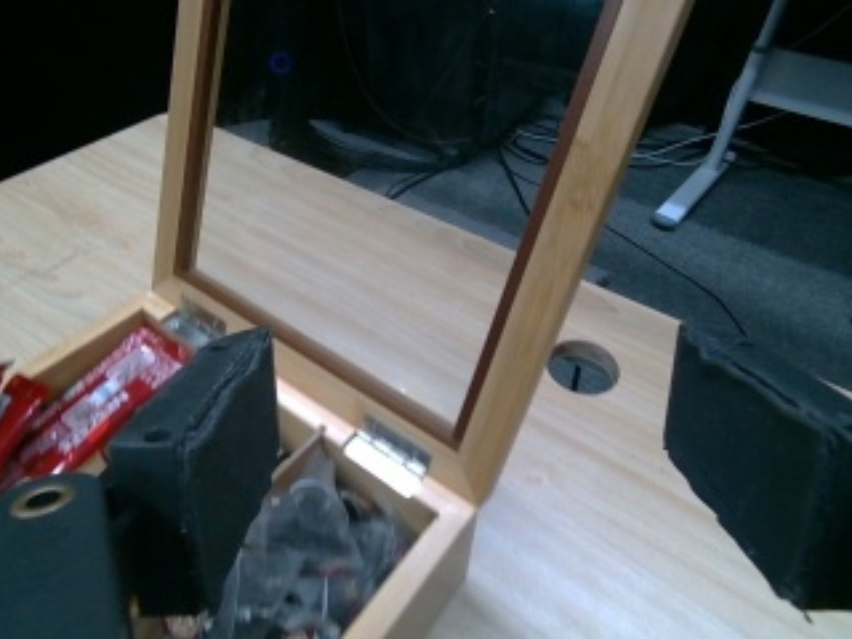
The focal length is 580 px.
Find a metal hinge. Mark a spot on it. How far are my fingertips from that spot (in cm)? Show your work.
Where the fingertips would meet: pixel (468, 353), depth ≈ 11.2 cm
Metal hinge: pixel (398, 461), depth ≈ 25.9 cm
Ahead = object depth − fingertip depth = 25.9 − 11.2 = 14.7 cm
Right of the fingertips ≈ -2.0 cm
Down from the fingertips ≈ 5.7 cm
Distance = √(ahead² + right² + down²) = √(14.7² + (-2.0)² + 5.7²) = 15.9 cm
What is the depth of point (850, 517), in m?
0.066
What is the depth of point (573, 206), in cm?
20.0
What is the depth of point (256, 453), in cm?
8.7
